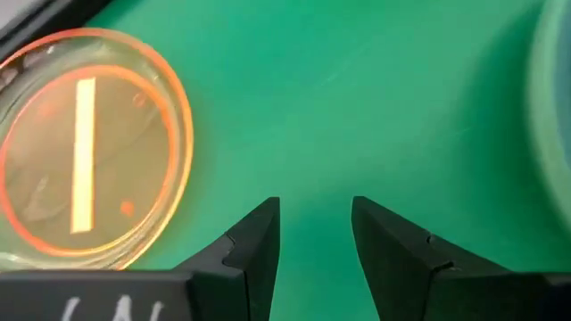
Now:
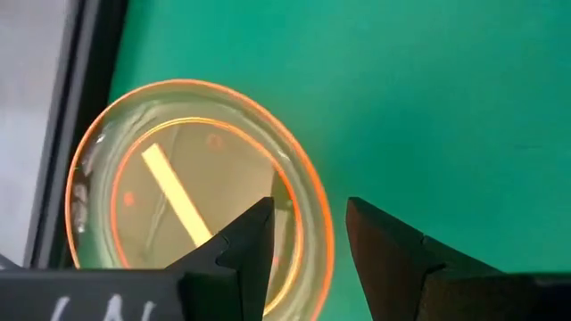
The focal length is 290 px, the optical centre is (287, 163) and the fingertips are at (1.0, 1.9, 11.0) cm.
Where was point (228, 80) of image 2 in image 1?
[175, 59]
